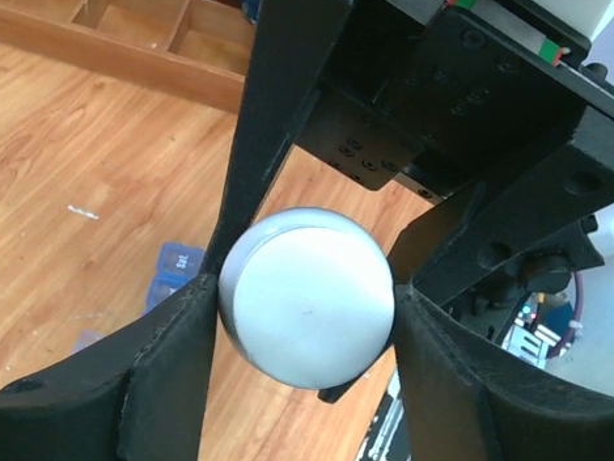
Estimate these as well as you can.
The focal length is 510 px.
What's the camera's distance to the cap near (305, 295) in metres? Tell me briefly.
The camera is 0.123 metres from the cap near (305, 295).
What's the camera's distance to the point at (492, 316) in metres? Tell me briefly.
The camera is 0.455 metres from the point at (492, 316).
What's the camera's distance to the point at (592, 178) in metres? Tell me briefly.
The camera is 0.122 metres from the point at (592, 178).
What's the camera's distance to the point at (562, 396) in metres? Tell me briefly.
The camera is 0.069 metres from the point at (562, 396).
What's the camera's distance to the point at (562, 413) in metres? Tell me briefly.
The camera is 0.057 metres from the point at (562, 413).
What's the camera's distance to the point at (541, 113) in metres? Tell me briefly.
The camera is 0.127 metres from the point at (541, 113).
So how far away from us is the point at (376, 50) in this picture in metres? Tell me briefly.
Looks like 0.145 metres.
